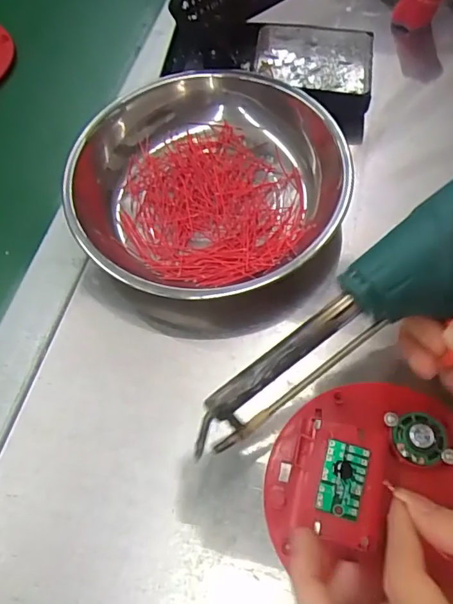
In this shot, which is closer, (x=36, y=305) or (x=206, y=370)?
(x=206, y=370)

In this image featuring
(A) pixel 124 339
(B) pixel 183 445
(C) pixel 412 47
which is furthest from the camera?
(C) pixel 412 47

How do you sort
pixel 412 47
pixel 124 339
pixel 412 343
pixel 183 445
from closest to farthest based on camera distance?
pixel 412 343
pixel 183 445
pixel 124 339
pixel 412 47

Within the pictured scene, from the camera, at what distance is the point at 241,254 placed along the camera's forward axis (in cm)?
32.7

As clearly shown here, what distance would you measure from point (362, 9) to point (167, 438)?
42.7 centimetres

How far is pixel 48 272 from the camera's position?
34.1 cm

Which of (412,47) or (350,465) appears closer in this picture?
(350,465)

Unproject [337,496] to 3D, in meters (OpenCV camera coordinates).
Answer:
(0.057, 0.099, 0.245)

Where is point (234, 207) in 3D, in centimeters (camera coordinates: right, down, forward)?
(0.6, -6.8, 34.6)

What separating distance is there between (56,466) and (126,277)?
11.7cm

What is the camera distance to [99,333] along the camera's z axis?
318mm

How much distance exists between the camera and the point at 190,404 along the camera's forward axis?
11.49 inches

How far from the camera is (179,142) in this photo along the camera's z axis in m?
0.384

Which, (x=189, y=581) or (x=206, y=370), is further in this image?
(x=206, y=370)

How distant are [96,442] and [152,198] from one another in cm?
17.7

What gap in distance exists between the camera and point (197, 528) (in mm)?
264

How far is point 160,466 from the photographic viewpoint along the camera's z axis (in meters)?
0.278

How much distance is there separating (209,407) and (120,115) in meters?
0.236

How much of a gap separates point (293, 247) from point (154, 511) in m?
0.187

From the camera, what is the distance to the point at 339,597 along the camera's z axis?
0.722 feet

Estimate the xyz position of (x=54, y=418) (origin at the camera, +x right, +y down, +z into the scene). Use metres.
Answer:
(-0.105, 0.071, 0.293)

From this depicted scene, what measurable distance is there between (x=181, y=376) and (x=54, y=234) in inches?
5.78

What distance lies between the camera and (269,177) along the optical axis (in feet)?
1.192
